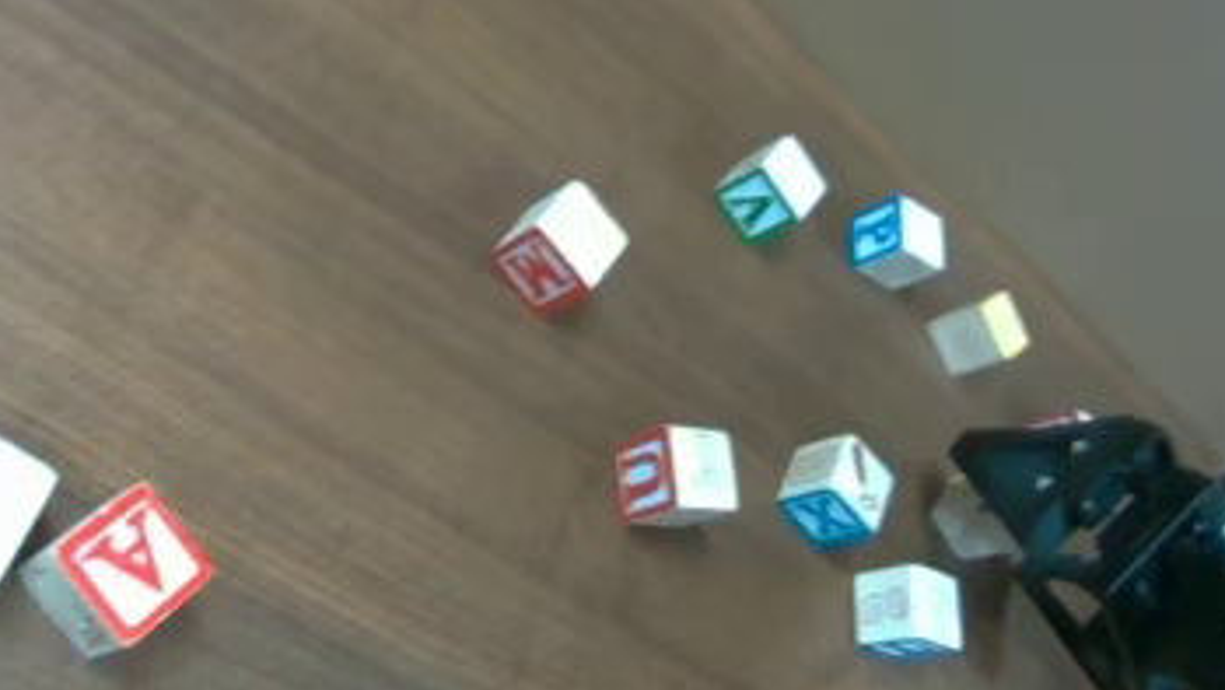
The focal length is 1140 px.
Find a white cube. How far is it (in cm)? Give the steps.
Location: (894, 229)
Edge pixels: (852, 243), (943, 243)
Span in the image = 943 - 852 = 91 px
Real span ≈ 4.1 cm
Distance = focal length · real span / span in the image = 1140 · 4.1 / 91 = 51.4 cm
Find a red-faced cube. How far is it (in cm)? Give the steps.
Location: (124, 569)
Edge pixels: (57, 622), (181, 525)
Span in the image = √((181 - 57)² + (622 - 525)²) = 157 px
Real span ≈ 3.7 cm
Distance = focal length · real span / span in the image = 1140 · 3.7 / 157 = 26.9 cm
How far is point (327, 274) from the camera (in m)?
0.364
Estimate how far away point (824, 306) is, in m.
0.515
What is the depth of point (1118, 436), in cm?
43.7
